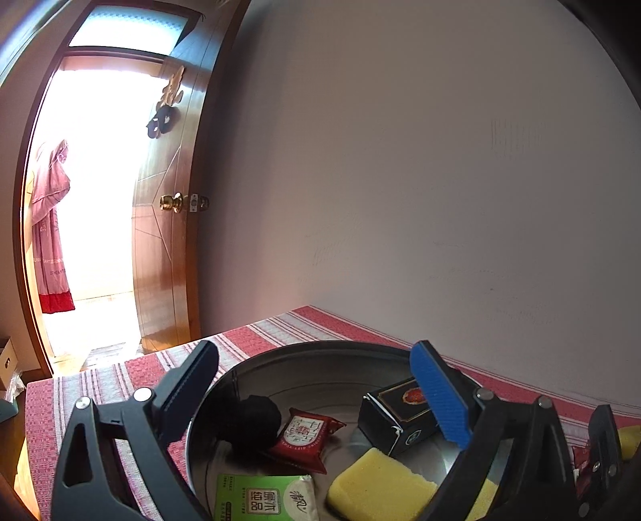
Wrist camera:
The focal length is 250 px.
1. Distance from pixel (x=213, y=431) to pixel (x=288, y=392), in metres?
0.096 m
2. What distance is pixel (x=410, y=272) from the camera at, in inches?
15.7 in
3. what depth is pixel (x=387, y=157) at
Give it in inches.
15.4 in
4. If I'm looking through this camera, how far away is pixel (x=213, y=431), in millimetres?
151 mm
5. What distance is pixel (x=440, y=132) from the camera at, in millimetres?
322 mm
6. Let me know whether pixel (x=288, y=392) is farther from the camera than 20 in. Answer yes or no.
No
